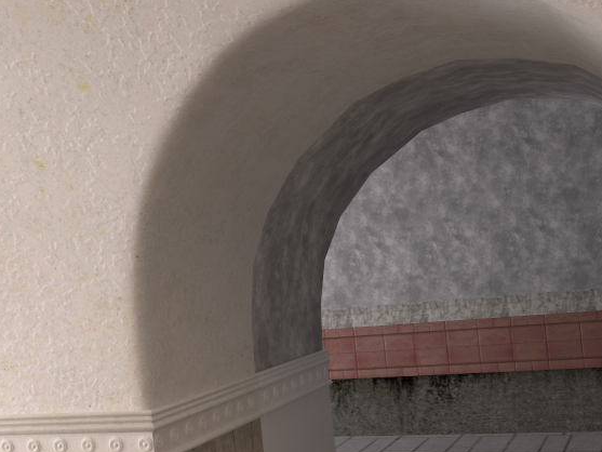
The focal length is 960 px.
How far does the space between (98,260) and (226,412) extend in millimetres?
1286

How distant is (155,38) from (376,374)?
920 cm

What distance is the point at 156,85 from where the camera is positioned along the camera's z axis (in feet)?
13.1

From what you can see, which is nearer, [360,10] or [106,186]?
[360,10]

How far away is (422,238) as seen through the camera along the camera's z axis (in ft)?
40.0

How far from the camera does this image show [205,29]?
381cm

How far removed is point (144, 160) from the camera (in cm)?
418

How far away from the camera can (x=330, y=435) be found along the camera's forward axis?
6.77 meters

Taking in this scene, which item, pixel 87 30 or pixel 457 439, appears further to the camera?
pixel 457 439

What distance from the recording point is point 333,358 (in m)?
12.7

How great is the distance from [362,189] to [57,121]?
816 centimetres

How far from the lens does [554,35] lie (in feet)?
14.1

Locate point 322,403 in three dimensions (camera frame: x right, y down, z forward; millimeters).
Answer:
(151, 1245, 6693)

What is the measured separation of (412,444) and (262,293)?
413 centimetres

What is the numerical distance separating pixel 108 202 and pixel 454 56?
204 cm

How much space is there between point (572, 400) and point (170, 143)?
892 centimetres

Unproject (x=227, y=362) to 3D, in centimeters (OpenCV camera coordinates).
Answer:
(-41, 76, 532)

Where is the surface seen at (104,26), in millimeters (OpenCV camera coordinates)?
(-802, -812, 3898)

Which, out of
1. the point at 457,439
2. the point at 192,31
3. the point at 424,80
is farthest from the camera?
the point at 457,439

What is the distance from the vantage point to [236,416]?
5.33 m

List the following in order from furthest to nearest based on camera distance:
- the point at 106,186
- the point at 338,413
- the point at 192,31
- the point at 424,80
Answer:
the point at 338,413 → the point at 424,80 → the point at 106,186 → the point at 192,31

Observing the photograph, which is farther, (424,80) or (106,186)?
(424,80)

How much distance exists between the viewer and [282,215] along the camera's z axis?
232 inches
